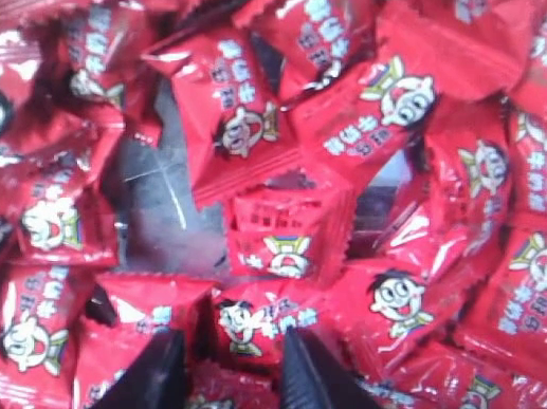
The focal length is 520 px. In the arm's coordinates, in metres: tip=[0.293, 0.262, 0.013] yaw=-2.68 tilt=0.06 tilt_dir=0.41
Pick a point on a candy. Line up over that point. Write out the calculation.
Candy: pixel (253, 322)
Going straight down, the gripper lands at: (237, 333)
Error right in the picture: about 0.004 m
Error up in the picture: about 0.004 m
Picture right, in the arm's axes = (cos(yaw), sin(yaw)) = (cos(-2.68), sin(-2.68)) = (-0.895, -0.445)
Picture up, in the arm's axes = (-sin(yaw), cos(yaw)) = (0.445, -0.895)
Move = error right * picture right + error up * picture up = 0.004 * (-0.895, -0.445) + 0.004 * (0.445, -0.895) = (-0.002, -0.005) m
Target = tip + move = (0.293, 0.262) + (-0.002, -0.005) = (0.291, 0.257) m
Length of the move = sqrt((-0.002)^2 + (-0.005)^2) = 0.005 m
Lined up before the move (within 0.02 m)? 0.005 < 0.02, so yes
